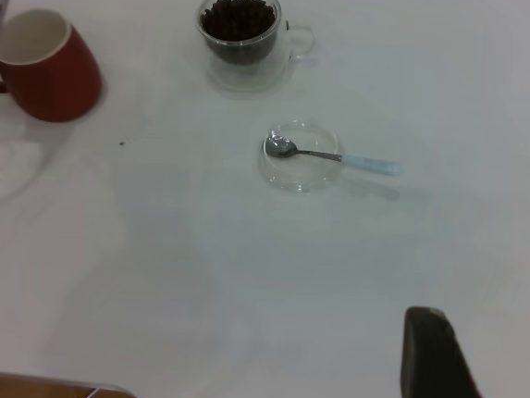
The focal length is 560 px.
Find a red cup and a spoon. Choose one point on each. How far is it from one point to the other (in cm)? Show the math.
Red cup: at (50, 72), depth ≈ 53.3 cm
Spoon: at (278, 146), depth ≈ 56.9 cm
Offset across the image ≈ 22.4 cm
Depth offset = 56.9 − 53.3 = 3.6 cm
Total distance = √(offset across the image² + depth offset²) = √(22.4² + 3.6²) = 22.7 cm
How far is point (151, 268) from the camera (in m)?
0.510
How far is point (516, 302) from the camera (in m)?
0.481
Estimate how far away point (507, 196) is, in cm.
53.5
